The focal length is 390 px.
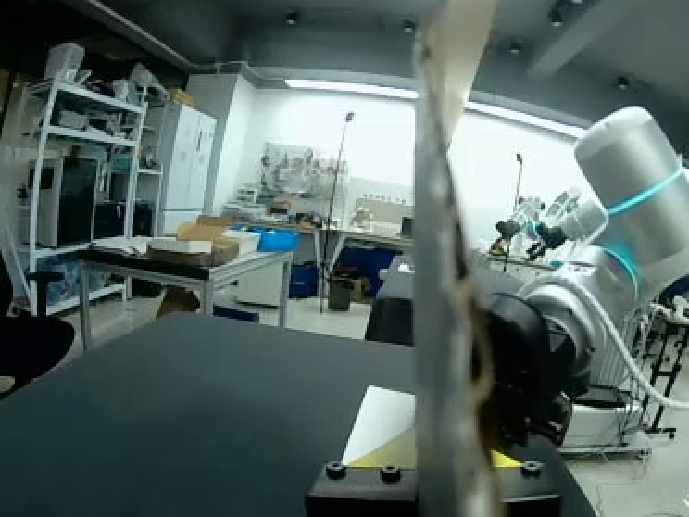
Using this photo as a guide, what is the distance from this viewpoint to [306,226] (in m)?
4.416

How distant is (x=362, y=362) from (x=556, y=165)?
476.9 centimetres

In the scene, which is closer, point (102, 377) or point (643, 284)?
point (643, 284)

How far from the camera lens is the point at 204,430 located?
0.394 metres

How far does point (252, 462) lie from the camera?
0.351 metres

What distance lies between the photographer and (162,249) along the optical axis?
54.35 inches

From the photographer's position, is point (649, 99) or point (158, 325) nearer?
point (158, 325)

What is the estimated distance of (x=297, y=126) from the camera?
4853mm

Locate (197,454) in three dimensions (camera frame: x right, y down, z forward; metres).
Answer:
(-0.163, 0.194, 0.348)

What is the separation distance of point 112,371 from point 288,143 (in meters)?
4.693

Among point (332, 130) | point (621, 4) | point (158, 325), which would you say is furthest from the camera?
point (332, 130)

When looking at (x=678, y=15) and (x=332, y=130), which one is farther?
(x=332, y=130)

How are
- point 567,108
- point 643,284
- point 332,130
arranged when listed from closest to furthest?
1. point 643,284
2. point 567,108
3. point 332,130

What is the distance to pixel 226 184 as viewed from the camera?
466.8 centimetres

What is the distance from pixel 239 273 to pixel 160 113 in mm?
2757

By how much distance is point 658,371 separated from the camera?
4.965 feet

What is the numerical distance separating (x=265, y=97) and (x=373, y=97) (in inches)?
56.60

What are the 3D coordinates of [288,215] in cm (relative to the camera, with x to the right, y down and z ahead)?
(-70.7, -52.5, 478.1)

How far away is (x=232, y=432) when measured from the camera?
39.9 cm

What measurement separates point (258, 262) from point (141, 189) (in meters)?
2.388

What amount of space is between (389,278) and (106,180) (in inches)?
120.30

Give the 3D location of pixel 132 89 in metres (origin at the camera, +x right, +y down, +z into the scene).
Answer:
(-1.954, -1.489, 2.862)

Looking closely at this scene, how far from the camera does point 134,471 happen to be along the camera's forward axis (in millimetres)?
299
